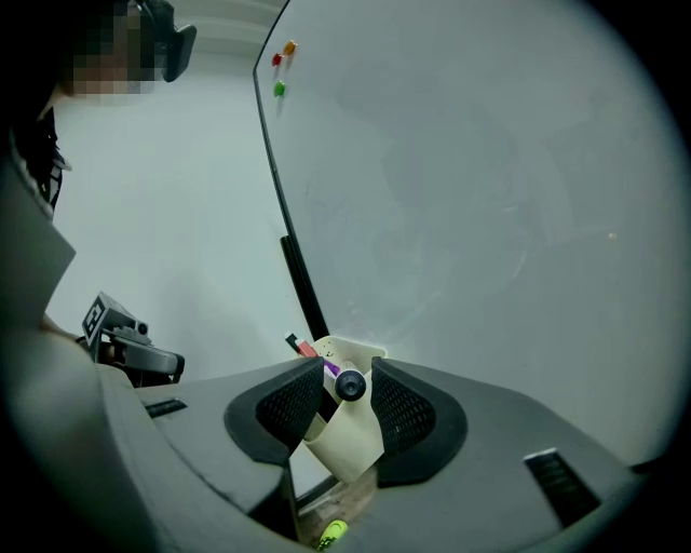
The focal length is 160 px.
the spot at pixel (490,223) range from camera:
0.064 m
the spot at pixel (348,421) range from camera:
0.100 m
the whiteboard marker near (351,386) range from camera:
0.084 m
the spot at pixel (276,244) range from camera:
0.313 m
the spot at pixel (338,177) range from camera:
0.135 m
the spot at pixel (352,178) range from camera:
0.123 m
